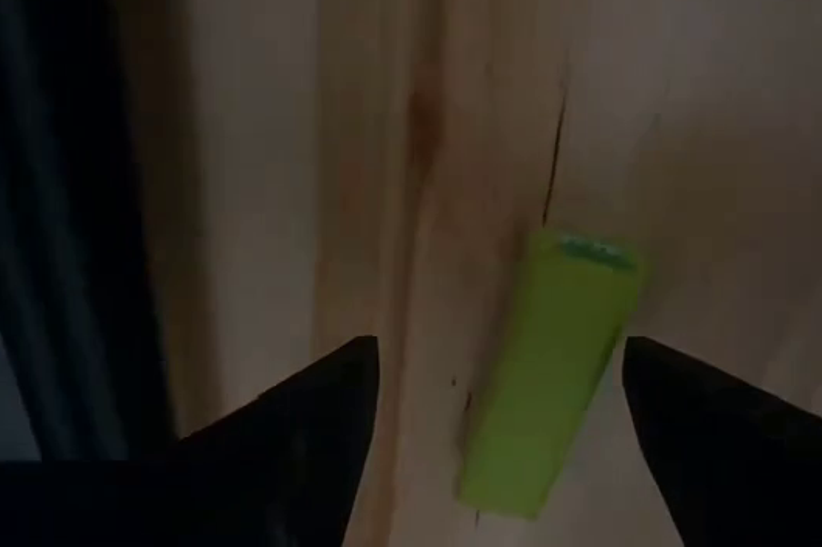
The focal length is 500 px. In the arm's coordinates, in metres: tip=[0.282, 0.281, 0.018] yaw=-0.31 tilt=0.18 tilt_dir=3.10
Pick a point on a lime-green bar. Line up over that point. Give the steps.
Lime-green bar: at (546, 375)
Going straight down, the gripper lands at: (513, 360)
Gap right in the picture ~ 0.008 m
Gap up in the picture ~ -0.002 m
Picture right, in the arm's axes = (cos(yaw), sin(yaw)) = (cos(-0.31), sin(-0.31)) = (0.952, -0.305)
Picture up, in the arm's axes = (-sin(yaw), cos(yaw)) = (0.305, 0.952)
Move = gap right * picture right + gap up * picture up = 0.008 * (0.952, -0.305) + (-0.002) * (0.305, 0.952) = (0.007, -0.004) m
Goal = tip + move = (0.282, 0.281) + (0.007, -0.004) = (0.289, 0.277) m
Distance to move = sqrt(0.007**2 + (-0.004)**2) = 0.008 m
Lined up before the move (within 0.02 m)? 0.008 < 0.02, so yes
